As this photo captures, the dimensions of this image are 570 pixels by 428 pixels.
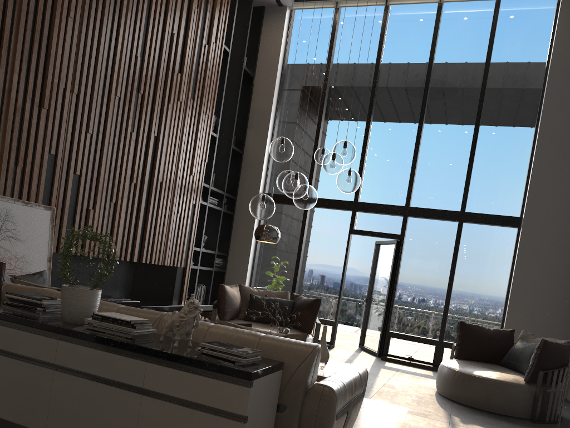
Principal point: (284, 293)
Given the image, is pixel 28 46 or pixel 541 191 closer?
pixel 28 46

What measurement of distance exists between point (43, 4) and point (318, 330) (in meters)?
4.61

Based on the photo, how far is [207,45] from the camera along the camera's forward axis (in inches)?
273

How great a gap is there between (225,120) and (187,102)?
1755 millimetres

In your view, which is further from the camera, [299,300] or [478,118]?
[478,118]

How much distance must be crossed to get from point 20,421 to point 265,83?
7.48m

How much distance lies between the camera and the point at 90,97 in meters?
5.10

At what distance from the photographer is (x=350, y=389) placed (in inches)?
113

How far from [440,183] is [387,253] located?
1.42m

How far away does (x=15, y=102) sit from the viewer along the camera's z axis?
14.2 feet

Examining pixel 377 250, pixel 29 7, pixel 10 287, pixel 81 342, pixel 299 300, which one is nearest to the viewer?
pixel 81 342

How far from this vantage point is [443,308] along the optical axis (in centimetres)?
778

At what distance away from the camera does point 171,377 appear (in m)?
2.36

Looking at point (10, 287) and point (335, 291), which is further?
point (335, 291)

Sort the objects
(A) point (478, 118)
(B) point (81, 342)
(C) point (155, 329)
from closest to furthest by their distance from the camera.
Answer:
(B) point (81, 342) → (C) point (155, 329) → (A) point (478, 118)

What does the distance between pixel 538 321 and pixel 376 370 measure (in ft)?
8.22

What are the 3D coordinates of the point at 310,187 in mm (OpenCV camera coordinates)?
(236, -985, 4536)

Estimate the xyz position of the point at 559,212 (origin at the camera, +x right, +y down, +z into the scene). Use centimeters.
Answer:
(394, -116, 699)

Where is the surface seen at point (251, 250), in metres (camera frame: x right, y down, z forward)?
(-0.59, -0.77, 8.73)

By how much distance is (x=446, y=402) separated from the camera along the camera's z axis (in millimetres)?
5456

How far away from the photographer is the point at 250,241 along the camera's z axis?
870 centimetres

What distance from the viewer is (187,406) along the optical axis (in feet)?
7.67

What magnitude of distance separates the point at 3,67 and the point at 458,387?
5427 mm
